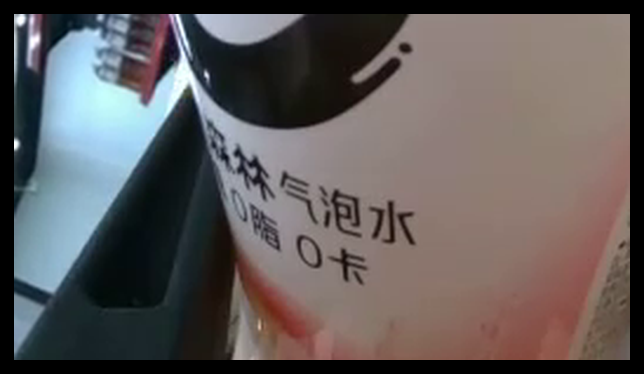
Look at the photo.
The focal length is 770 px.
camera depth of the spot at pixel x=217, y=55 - 6.9 centimetres
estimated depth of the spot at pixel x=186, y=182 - 10.1 centimetres
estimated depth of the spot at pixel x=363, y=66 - 6.1 centimetres
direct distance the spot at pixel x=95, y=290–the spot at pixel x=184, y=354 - 1.4 centimetres
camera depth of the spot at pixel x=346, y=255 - 7.6 centimetres
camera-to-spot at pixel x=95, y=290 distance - 8.6 centimetres
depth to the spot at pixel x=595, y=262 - 7.5 centimetres
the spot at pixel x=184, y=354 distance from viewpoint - 8.0 centimetres
